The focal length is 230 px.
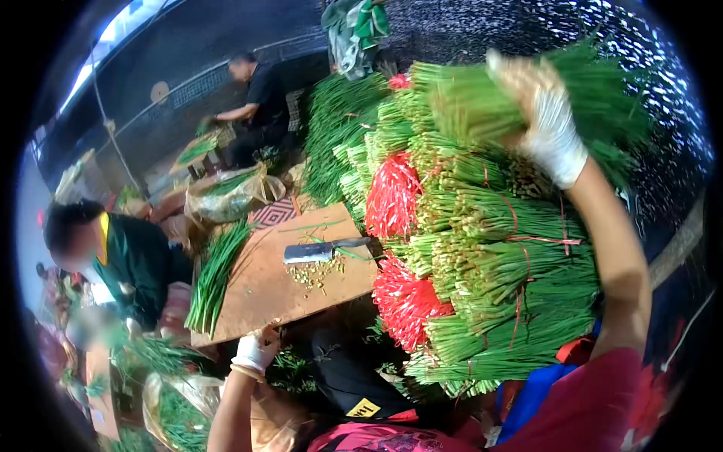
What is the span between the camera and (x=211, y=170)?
165.8 cm

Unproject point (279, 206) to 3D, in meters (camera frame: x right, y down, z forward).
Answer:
(-0.438, -0.097, 1.066)

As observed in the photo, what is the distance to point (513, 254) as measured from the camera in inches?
12.91

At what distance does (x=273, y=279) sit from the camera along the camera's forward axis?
66.7 centimetres

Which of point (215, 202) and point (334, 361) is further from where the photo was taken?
point (215, 202)

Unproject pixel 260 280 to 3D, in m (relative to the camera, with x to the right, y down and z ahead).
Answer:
(-0.348, 0.170, 0.664)

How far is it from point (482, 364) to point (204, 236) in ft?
5.586

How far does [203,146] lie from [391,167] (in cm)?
186.1

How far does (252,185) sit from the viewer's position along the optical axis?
1305 mm

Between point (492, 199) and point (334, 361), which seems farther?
point (334, 361)

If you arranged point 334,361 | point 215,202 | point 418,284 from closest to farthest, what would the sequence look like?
point 334,361
point 418,284
point 215,202

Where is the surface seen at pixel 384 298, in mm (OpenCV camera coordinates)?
(34, 166, 517)

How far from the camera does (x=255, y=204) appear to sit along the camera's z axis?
4.407ft

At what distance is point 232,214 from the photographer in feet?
4.358

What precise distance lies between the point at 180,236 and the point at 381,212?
1513 mm

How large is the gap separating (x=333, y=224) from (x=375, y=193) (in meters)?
0.278

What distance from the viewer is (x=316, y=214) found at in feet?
2.829

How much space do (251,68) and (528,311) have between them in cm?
196.4

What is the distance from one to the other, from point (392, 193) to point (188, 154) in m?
1.910

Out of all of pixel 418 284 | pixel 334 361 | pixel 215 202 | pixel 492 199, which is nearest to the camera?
pixel 492 199

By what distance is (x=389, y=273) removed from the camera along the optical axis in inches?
21.76

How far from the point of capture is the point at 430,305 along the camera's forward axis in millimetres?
472
